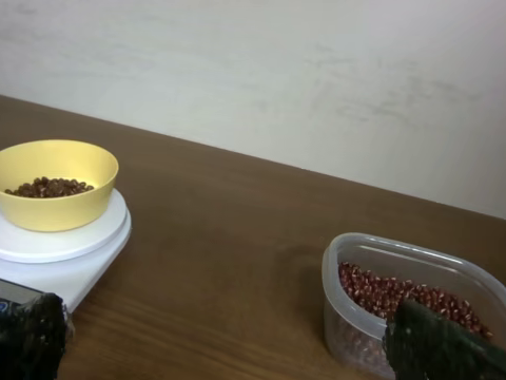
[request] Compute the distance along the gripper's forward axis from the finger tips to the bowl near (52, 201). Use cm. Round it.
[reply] 18
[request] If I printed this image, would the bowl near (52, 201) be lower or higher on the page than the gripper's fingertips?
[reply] higher
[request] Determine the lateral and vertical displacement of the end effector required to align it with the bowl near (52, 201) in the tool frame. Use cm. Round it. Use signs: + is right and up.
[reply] -15, -6
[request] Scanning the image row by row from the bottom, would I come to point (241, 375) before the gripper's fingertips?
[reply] yes
